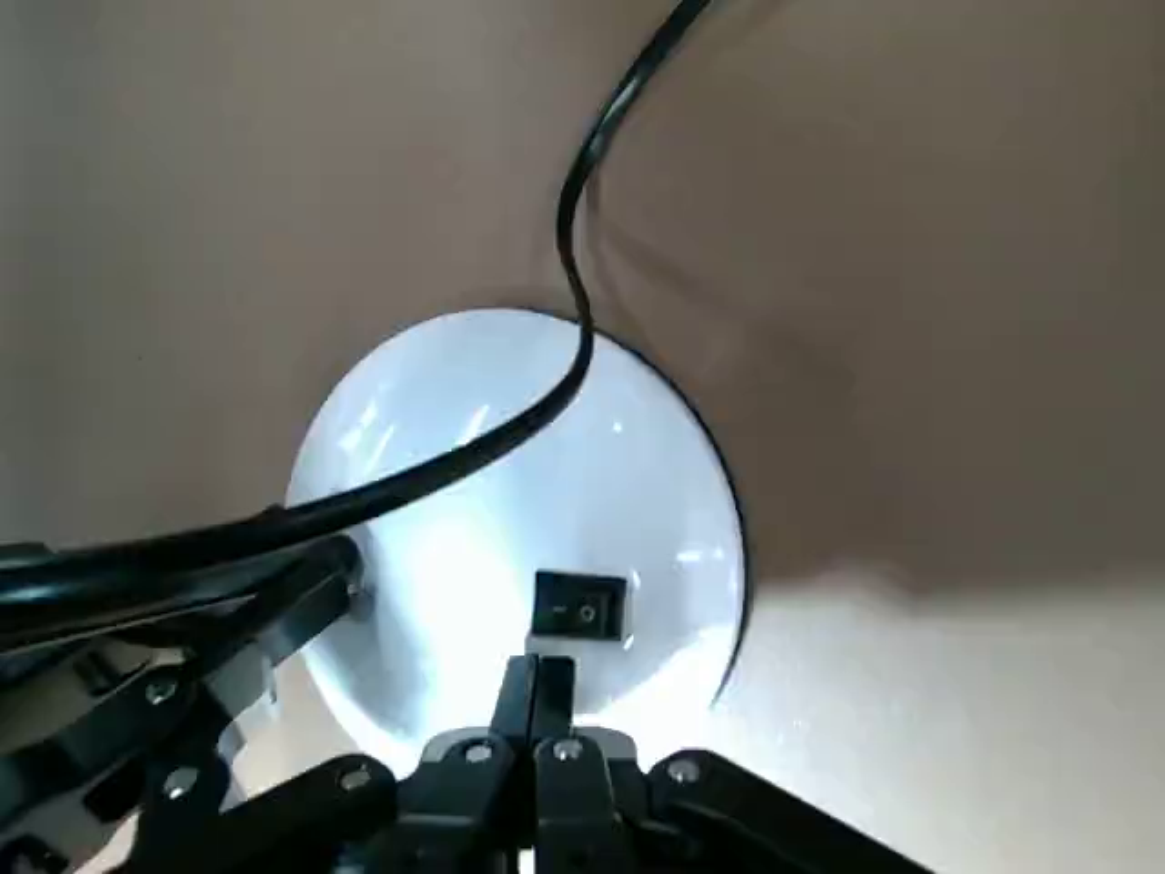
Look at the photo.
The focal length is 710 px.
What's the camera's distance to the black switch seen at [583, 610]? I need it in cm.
It's roughly 18.0 centimetres from the lens.
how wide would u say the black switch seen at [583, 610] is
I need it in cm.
1.6 centimetres wide.
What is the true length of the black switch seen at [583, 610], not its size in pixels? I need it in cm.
Probably 2.4 centimetres.
